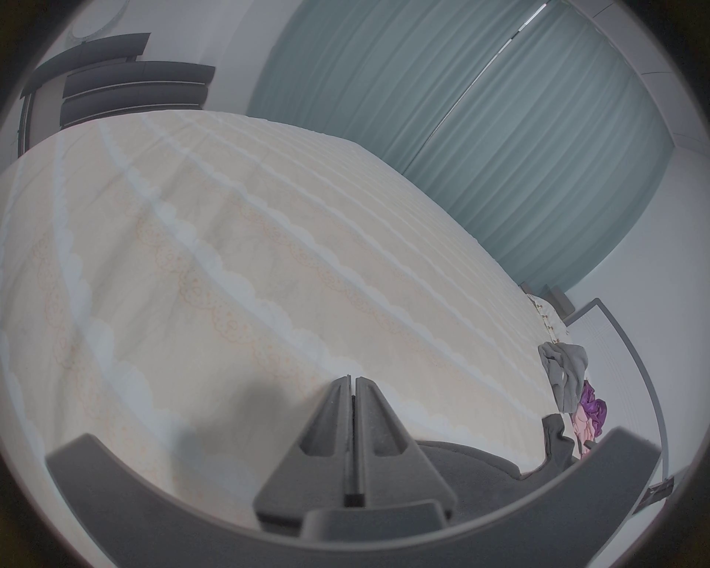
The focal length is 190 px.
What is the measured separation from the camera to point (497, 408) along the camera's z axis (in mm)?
158

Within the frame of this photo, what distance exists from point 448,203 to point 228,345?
1.484m

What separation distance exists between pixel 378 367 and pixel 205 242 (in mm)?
143

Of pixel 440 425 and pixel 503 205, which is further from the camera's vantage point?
pixel 503 205

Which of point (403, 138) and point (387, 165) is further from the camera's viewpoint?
point (403, 138)

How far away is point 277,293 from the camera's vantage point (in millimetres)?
117

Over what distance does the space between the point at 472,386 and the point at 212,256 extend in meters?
0.248

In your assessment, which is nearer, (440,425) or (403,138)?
(440,425)

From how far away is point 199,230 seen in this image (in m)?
0.109

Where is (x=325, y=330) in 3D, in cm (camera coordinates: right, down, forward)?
(-1.8, 2.9, 11.9)

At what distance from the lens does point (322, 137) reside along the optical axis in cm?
58.8

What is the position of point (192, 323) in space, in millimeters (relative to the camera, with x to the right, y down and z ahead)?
(-81, 20, 78)

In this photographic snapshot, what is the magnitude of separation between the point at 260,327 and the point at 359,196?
280 millimetres

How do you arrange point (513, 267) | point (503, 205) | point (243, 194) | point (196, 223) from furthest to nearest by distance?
1. point (513, 267)
2. point (503, 205)
3. point (243, 194)
4. point (196, 223)

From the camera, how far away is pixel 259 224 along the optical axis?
0.144 metres

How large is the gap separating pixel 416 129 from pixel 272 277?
4.816 ft

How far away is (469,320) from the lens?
0.795ft

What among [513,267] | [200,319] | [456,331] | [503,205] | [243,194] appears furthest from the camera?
[513,267]

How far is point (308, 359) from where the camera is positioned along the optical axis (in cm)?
10.2

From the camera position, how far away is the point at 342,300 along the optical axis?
0.470ft

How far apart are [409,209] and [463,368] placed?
398 mm

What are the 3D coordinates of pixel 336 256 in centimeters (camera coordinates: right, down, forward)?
(-1.6, -2.6, 17.3)

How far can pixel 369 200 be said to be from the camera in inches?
12.52
